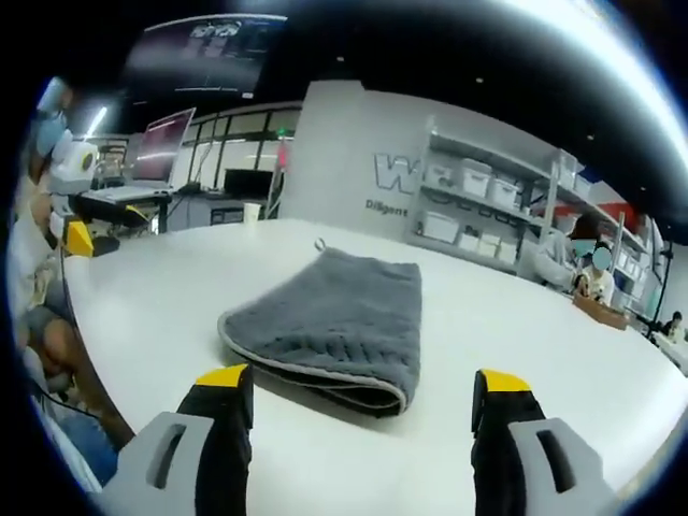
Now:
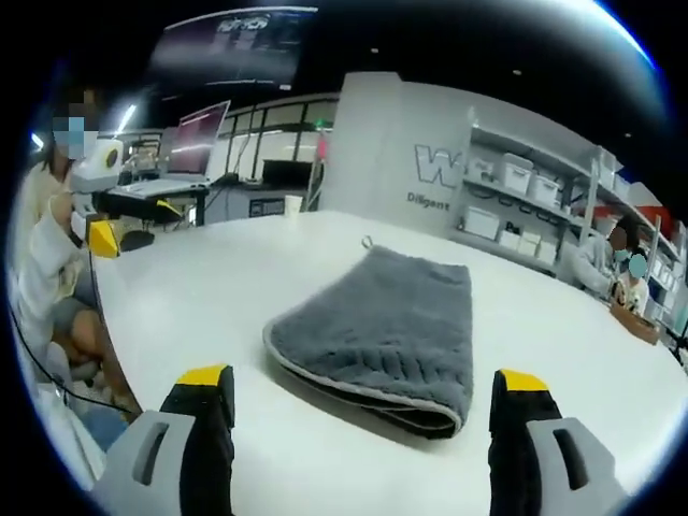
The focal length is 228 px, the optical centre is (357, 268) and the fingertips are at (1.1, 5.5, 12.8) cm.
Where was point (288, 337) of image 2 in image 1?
[240, 326]
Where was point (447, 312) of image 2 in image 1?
[396, 305]
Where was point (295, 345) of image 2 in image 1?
[246, 333]
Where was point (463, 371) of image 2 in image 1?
[409, 354]
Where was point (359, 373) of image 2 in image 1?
[305, 356]
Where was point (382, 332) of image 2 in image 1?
[330, 322]
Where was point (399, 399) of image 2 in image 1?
[341, 376]
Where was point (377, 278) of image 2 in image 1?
[329, 277]
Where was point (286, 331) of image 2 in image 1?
[238, 321]
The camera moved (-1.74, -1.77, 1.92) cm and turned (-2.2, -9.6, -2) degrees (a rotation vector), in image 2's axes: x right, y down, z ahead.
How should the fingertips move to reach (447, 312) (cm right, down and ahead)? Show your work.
Same point in image 1: (396, 305)
Lens distortion: too large to triangulate
Depth by eye ≈ 29.2 cm
Right of the camera ≈ 12.4 cm
Down from the camera ≈ 6.0 cm
From the fingertips = (right, down, depth) − fingertips = (12.4, 6.0, 29.2) − (1.1, 5.5, 12.8) = (11.3, 0.5, 16.4) cm
Would the fingertips close on that exact spot? no
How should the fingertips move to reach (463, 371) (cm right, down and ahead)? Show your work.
Same point in image 1: (409, 354)
Lens distortion: too large to triangulate
Depth by eye ≈ 17.8 cm
Right of the camera ≈ 9.8 cm
Down from the camera ≈ 9.5 cm
From the fingertips = (right, down, depth) − fingertips = (9.8, 9.5, 17.8) − (1.1, 5.5, 12.8) = (8.7, 4.0, 5.0) cm
Would the fingertips close on that exact spot? no
